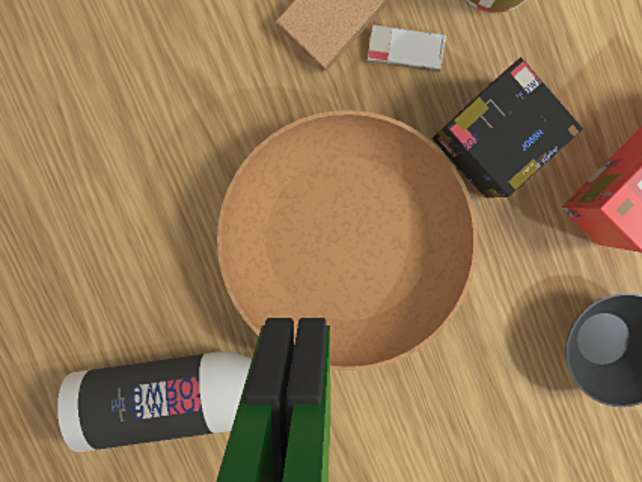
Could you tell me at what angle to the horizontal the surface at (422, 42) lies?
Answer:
~0 degrees
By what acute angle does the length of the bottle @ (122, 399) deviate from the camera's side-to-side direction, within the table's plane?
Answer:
~8 degrees
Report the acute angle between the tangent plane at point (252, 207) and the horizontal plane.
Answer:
~47 degrees
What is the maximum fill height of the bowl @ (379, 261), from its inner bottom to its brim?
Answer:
~5 centimetres
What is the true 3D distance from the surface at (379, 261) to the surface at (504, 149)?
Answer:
~13 centimetres
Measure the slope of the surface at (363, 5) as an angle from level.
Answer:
~1 degree
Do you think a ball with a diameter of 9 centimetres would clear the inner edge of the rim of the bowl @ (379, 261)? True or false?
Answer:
True
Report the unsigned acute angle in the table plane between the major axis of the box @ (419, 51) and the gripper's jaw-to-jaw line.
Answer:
~8 degrees
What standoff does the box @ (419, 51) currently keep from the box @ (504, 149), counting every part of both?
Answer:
~3 centimetres
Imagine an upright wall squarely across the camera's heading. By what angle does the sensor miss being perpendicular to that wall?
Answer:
~4 degrees
